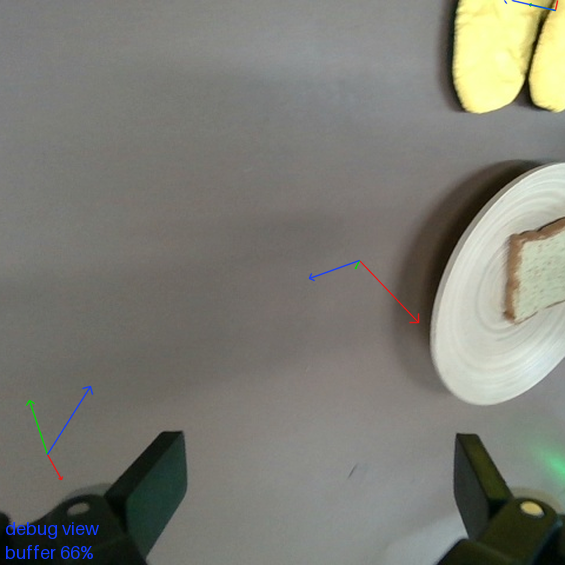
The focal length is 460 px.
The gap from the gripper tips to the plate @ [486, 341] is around 427 mm.
